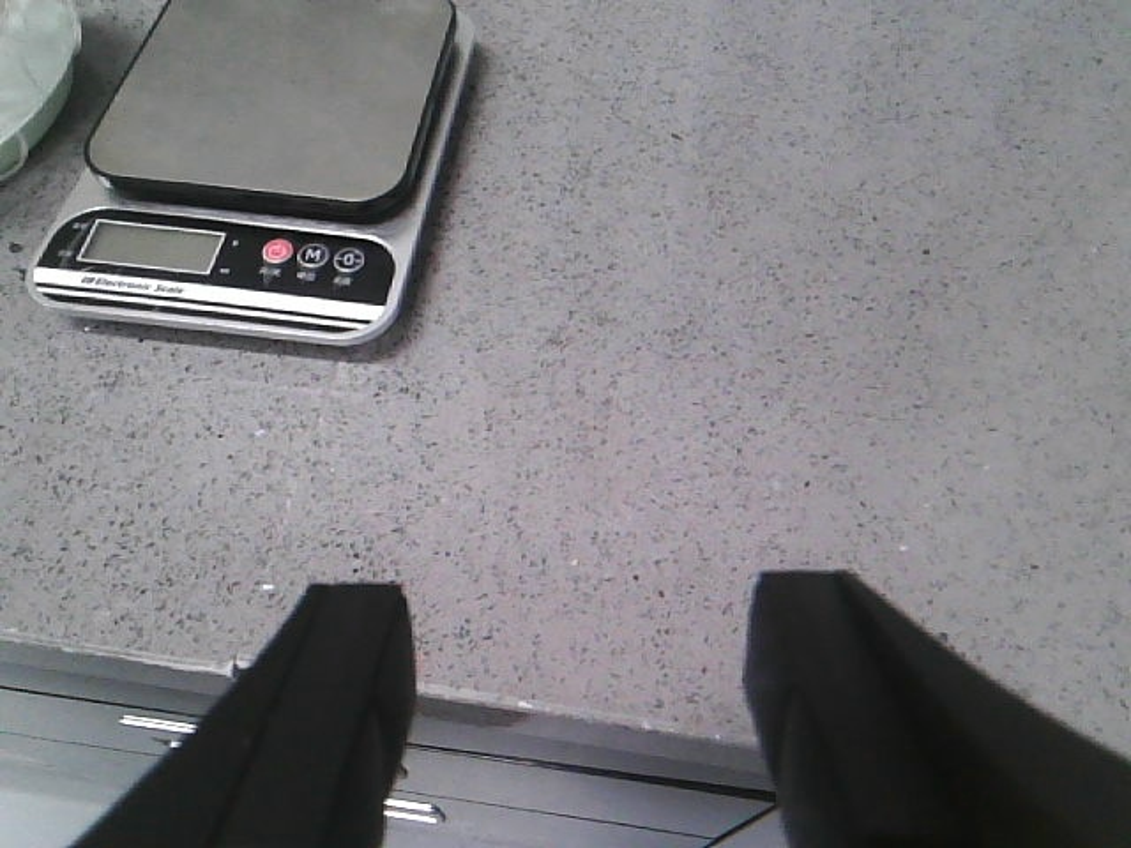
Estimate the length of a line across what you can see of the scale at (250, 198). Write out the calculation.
Physical size ≈ 14.2 cm
Opposite edges: (90, 139), (436, 177)
Size in the image = sqrt((436 - 90)^2 + (177 - 139)^2) = 348 px
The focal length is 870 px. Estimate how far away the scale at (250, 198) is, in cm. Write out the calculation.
Distance from the camera = focal length * physical size / size in the image = 870 * 14.2 / 348 = 35.5 cm
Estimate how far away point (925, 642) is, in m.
0.089
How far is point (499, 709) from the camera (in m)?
0.282
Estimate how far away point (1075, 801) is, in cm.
6.6
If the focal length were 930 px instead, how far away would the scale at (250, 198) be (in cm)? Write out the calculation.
Distance from the camera = focal length * physical size / size in the image = 930 * 14.2 / 348 = 37.9 cm
